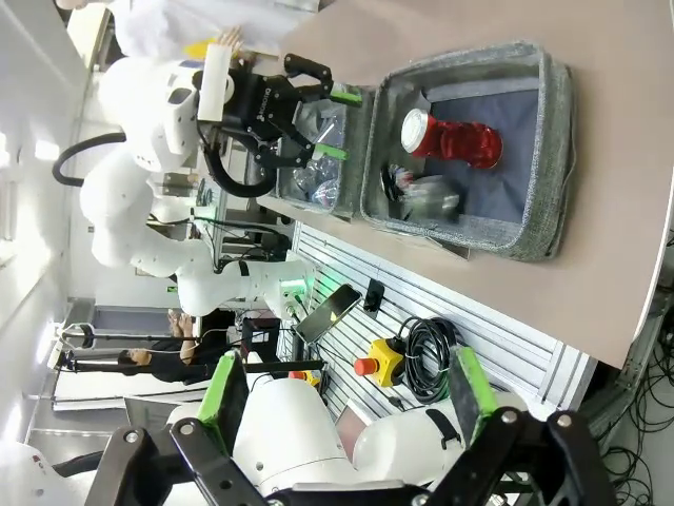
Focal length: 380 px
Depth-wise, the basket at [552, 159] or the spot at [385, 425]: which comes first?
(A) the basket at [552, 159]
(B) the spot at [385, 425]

(A)

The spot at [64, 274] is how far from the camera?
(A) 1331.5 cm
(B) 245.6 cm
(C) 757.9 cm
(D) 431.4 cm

(D)

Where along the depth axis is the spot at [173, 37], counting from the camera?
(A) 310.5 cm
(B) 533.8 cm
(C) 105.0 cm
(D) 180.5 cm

(C)

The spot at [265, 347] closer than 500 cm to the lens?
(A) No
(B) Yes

(B)

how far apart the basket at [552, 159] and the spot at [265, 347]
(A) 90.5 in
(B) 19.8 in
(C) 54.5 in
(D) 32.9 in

(A)

